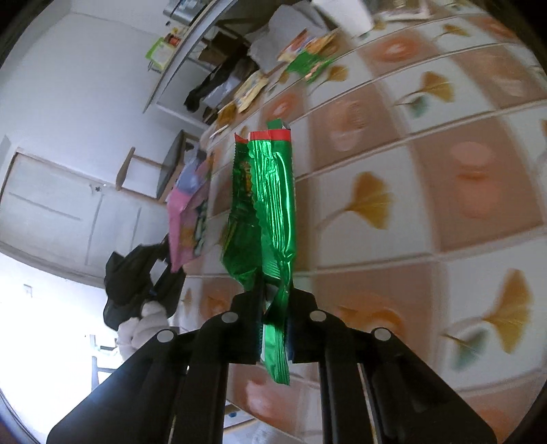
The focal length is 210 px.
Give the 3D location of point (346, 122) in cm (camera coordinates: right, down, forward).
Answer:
(8.1, -11.1, 19.6)

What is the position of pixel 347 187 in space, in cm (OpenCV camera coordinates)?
(6.9, -3.4, 17.7)

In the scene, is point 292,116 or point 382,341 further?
point 292,116

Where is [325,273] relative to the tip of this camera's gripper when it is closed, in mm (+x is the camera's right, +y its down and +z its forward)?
(45, 4, 41)

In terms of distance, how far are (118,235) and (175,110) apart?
115.2 cm

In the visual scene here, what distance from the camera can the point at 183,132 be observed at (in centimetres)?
121.5

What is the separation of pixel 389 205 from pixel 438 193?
0.041m

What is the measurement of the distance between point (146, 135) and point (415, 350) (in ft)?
6.293

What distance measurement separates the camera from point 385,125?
0.160 meters

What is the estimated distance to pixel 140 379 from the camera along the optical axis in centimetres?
4.3

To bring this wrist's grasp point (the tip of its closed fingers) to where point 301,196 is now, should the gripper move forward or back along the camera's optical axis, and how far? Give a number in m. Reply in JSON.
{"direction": "forward", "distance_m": 0.086}

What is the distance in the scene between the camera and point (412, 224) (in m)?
0.127

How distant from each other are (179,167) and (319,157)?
3.473 feet

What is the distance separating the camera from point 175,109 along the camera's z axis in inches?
44.22

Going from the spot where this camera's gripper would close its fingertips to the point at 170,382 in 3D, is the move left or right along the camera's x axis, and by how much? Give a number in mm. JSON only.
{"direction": "left", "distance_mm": 33}

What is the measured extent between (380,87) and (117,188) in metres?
1.369

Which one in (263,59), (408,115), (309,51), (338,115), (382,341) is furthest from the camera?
(263,59)

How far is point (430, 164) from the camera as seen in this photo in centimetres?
12.3

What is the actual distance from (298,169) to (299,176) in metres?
0.011

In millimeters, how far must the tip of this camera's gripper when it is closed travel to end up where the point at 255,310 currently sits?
47

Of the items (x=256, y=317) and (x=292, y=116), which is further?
(x=292, y=116)

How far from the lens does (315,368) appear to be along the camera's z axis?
144 mm

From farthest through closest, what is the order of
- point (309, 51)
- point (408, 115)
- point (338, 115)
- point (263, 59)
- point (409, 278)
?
1. point (263, 59)
2. point (309, 51)
3. point (338, 115)
4. point (408, 115)
5. point (409, 278)

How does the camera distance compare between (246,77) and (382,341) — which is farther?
(246,77)

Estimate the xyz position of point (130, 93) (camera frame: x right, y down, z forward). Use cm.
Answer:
(-122.2, -115.6, 125.3)

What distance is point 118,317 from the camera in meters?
0.206

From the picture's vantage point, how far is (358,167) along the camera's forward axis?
0.571 ft
